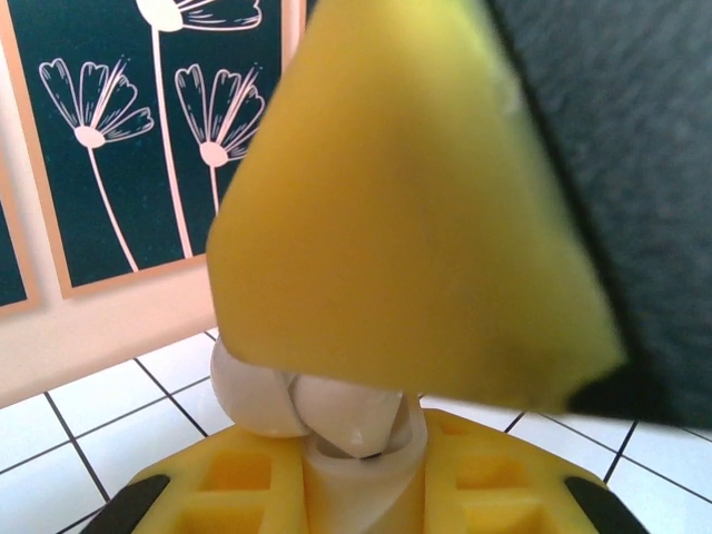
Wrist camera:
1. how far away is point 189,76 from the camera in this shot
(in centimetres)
52.5 cm, roughly.
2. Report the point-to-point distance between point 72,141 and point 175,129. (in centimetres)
~11.3 cm
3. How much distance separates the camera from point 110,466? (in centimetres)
Its depth is about 41.2 cm.
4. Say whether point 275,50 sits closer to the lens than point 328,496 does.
no
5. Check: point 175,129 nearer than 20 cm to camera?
no
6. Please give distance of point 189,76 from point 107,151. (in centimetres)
Estimated: 13.4 cm.
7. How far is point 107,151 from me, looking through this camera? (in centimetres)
48.5 cm from the camera.
